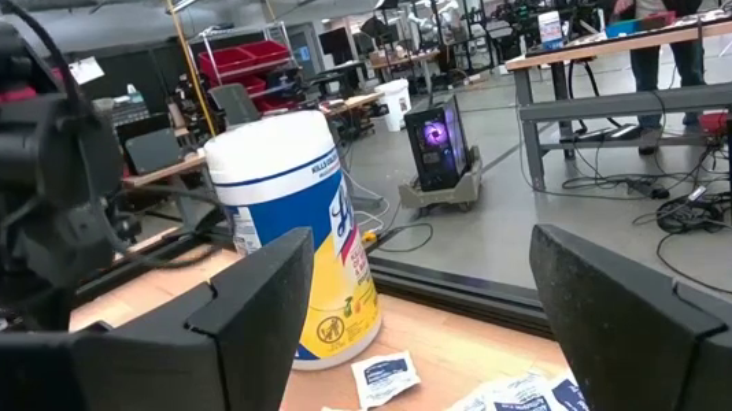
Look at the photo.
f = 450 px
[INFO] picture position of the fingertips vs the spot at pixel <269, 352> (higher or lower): higher
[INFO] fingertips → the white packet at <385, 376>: 301 millimetres
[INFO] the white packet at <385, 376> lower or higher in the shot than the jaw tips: lower
